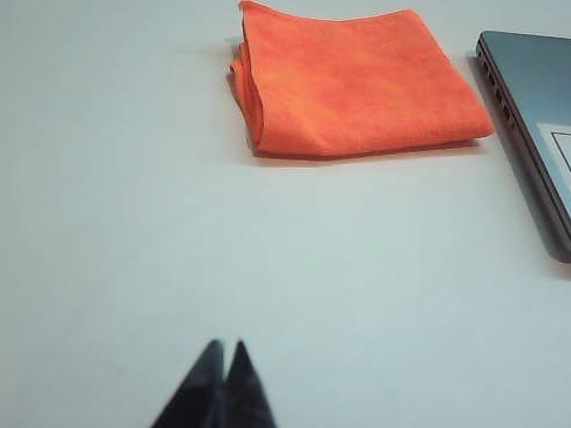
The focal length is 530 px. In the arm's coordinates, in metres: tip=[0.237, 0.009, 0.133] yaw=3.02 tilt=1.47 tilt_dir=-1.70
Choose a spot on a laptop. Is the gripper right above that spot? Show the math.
Laptop: at (568, 95)
Where the gripper would land: below the picture
Gap right in the picture ≈ 0.209 m
Gap up in the picture ≈ 0.267 m
Picture right, in the arm's axes = (cos(yaw), sin(yaw)) = (cos(3.02), sin(3.02)) = (-0.993, 0.121)
Picture up, in the arm's axes = (-sin(yaw), cos(yaw)) = (-0.121, -0.993)
Move = gap right * picture right + gap up * picture up = 0.209 * (-0.993, 0.121) + 0.267 * (-0.121, -0.993) = (-0.240, -0.240) m
New position = tip + move = (0.237, 0.009) + (-0.240, -0.240) = (-0.003, -0.231) m
Length of the move = sqrt((-0.240)^2 + (-0.240)^2) = 0.339 m
Lined up (within 0.02 m)? 0.339 >= 0.02, so no
